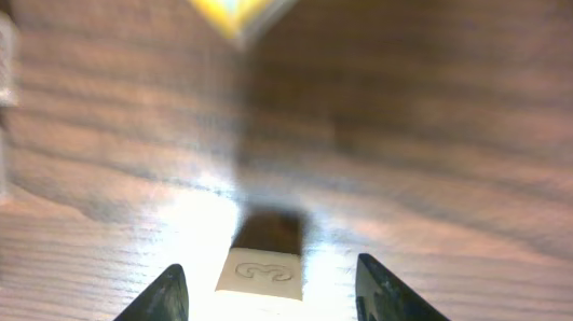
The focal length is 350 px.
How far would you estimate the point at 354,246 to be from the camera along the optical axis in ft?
0.449

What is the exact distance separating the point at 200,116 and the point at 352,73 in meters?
0.057

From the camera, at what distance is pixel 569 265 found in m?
0.137

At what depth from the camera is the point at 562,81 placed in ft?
0.409

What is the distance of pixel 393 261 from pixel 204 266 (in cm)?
7.4

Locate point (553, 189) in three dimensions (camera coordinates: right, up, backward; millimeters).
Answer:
(96, -10, -132)

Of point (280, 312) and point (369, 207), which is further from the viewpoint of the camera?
point (369, 207)

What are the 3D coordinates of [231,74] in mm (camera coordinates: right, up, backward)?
(-20, 31, -125)

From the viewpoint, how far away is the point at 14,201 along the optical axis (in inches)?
5.31

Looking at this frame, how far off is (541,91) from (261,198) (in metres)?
0.104

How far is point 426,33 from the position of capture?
12.2 cm

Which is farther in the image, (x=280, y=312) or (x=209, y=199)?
(x=209, y=199)

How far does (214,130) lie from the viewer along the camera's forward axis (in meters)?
0.129

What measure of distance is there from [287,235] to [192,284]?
0.045 metres

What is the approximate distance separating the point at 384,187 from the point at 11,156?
0.480 feet

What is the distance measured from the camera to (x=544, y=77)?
124mm

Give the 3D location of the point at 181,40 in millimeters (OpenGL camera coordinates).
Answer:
(-37, 43, -123)

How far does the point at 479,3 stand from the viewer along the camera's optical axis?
0.120 m

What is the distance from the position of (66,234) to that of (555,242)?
0.190 metres

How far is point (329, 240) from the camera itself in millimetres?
137
